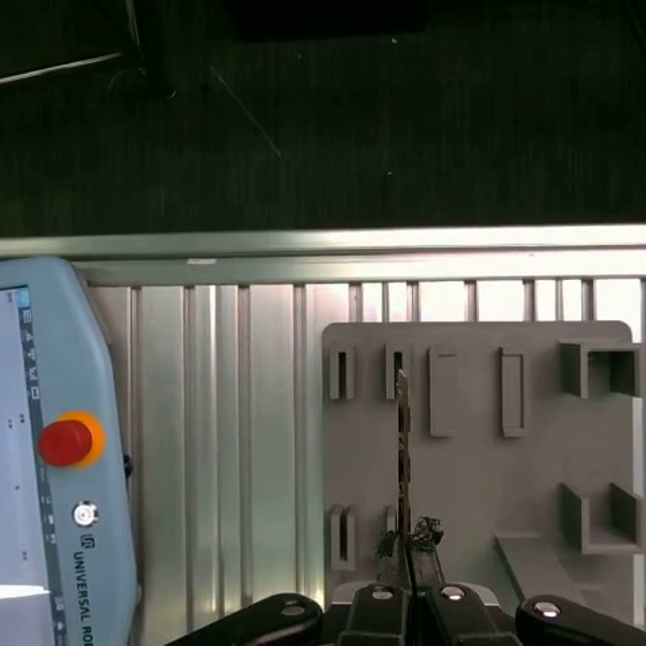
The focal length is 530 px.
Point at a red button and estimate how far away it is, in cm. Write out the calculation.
Position in the image: (65, 444)
Opposite edges: (65, 420), (65, 466)
Span in the image = 466 - 420 = 46 px
Physical span ≈ 2.8 cm
Depth = focal length · physical span / span in the image = 530 · 2.8 / 46 = 32.3 cm
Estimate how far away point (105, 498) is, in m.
0.34
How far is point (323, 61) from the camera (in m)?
1.18
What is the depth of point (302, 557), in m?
0.37
